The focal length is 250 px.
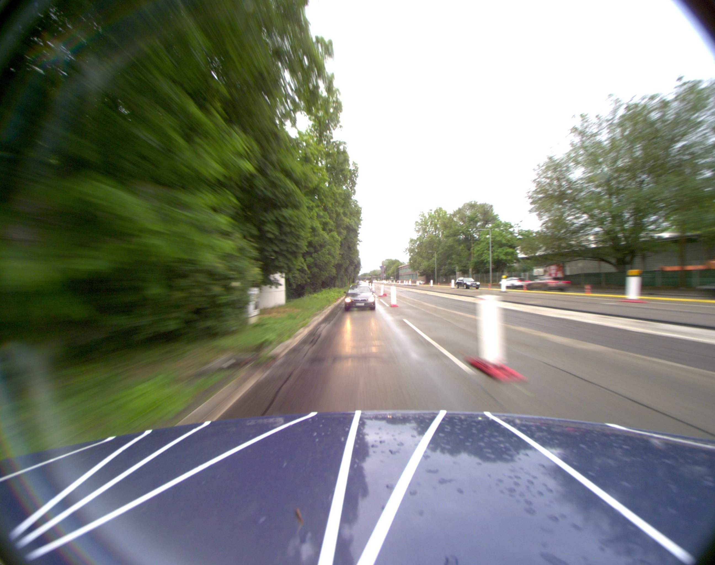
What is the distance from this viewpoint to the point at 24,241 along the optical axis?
511 centimetres

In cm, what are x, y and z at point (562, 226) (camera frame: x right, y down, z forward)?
(2040, -590, 2516)

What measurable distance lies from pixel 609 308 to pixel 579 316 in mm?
2754

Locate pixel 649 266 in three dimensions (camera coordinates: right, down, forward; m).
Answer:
(38.00, -2.50, 32.87)

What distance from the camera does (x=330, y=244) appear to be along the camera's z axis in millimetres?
27064

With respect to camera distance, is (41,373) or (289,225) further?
(289,225)

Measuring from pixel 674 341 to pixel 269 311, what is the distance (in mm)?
16567

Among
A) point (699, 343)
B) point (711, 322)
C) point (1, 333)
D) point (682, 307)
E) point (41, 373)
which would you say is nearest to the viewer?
point (1, 333)

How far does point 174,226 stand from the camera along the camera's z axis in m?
4.19

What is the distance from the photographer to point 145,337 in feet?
20.6

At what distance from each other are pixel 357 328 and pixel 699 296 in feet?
81.5

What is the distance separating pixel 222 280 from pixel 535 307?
15.1 meters

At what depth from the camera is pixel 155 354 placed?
6181 millimetres

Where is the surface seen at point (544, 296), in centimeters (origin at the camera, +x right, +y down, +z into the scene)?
(1534, 90, 2072)

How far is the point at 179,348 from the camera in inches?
243

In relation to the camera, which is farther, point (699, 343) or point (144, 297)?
point (699, 343)

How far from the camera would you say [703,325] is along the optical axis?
751cm

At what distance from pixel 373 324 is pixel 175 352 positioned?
23.0 ft

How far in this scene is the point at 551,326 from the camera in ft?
29.6

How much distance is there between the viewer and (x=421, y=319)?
11.4 meters

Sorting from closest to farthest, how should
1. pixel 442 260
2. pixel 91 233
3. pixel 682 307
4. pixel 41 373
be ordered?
1. pixel 91 233
2. pixel 41 373
3. pixel 682 307
4. pixel 442 260

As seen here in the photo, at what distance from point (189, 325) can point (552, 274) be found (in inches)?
1669

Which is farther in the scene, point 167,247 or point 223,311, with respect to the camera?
point 223,311
